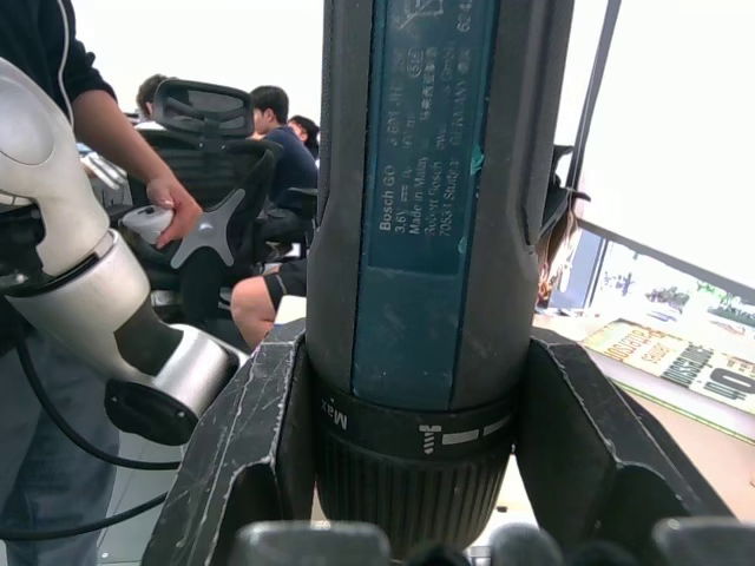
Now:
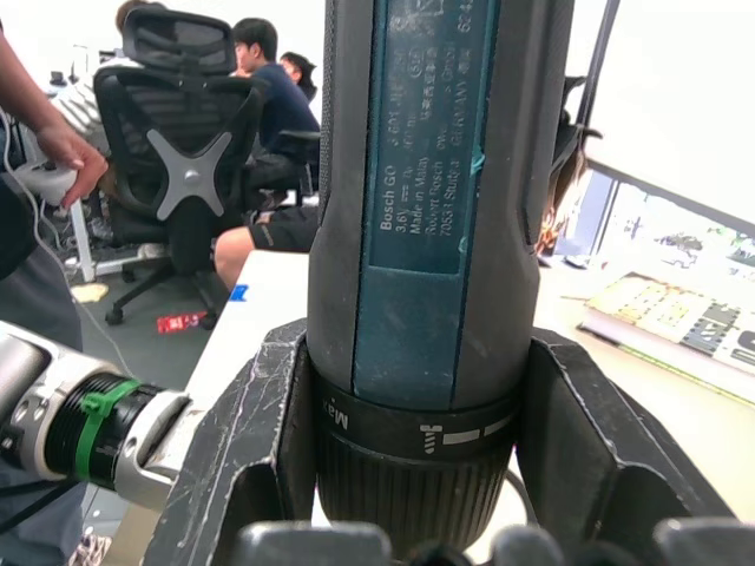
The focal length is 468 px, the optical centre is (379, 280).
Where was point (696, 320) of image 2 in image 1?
[675, 358]
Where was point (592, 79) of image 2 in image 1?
[579, 147]
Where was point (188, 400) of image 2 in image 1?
hidden
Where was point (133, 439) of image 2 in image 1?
hidden
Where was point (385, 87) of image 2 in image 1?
moved
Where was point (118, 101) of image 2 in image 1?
hidden
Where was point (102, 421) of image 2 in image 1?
hidden
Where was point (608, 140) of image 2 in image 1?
[596, 203]
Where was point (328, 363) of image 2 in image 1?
on the gripper
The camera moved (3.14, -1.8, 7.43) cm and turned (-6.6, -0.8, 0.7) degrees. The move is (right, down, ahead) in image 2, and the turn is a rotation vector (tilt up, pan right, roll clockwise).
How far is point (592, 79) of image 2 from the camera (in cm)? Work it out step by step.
Match in image 1: (579, 147)
Lens distortion: small
With the camera's turn undone = (579, 147) rotated by (6.6, 0.8, -0.7) degrees = (593, 83)
Parallax in y = 83 - 79 = 4 px, too small to triangulate
Depth ≈ 121.6 cm
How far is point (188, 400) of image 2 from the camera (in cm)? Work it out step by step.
Match in image 1: hidden, so can't triangulate
Depth ≈ 25.0 cm
